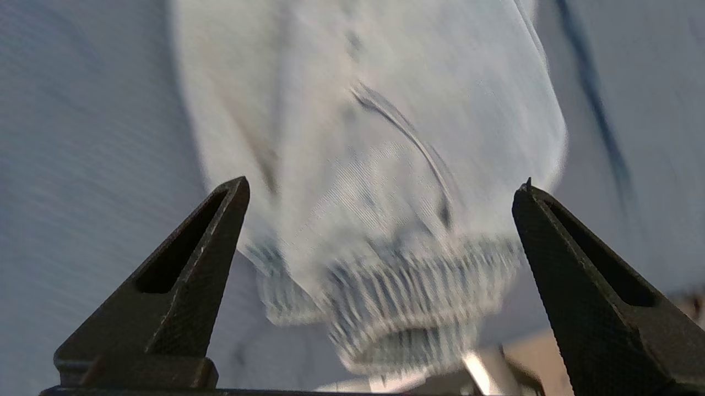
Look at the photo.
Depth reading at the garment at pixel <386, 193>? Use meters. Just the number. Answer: 0.254
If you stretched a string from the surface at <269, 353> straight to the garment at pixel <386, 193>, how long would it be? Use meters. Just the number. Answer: 0.153
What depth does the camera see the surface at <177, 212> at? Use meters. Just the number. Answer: 0.257
